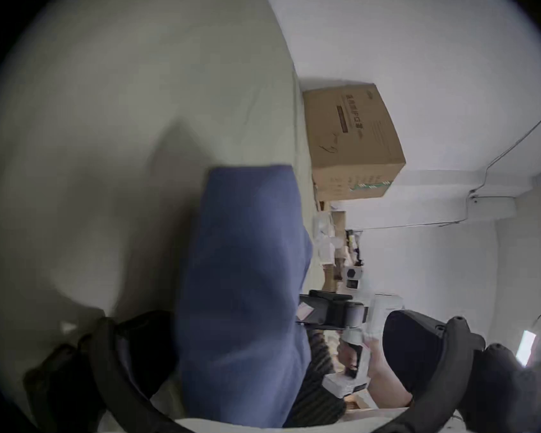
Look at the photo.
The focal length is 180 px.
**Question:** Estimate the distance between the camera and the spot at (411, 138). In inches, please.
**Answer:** The z-distance from the camera to the spot at (411, 138) is 48.7in.

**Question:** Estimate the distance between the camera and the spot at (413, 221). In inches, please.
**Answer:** The z-distance from the camera to the spot at (413, 221) is 102.4in.

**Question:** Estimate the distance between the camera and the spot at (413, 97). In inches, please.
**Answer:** The z-distance from the camera to the spot at (413, 97) is 32.3in.

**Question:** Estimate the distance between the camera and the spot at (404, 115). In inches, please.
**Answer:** The z-distance from the camera to the spot at (404, 115) is 40.1in.

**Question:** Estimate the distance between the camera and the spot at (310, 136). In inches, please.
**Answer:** The z-distance from the camera to the spot at (310, 136) is 34.8in.

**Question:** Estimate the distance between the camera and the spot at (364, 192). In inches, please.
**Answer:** The z-distance from the camera to the spot at (364, 192) is 42.8in.

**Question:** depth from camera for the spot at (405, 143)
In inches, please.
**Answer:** Measured from the camera, the spot at (405, 143) is 52.0in away.

